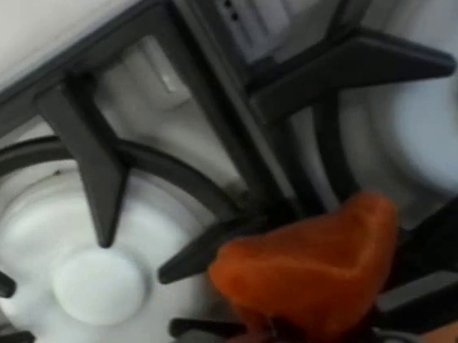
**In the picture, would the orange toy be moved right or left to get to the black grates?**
left

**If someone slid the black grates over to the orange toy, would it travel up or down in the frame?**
down

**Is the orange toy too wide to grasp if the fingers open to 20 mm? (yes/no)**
Yes

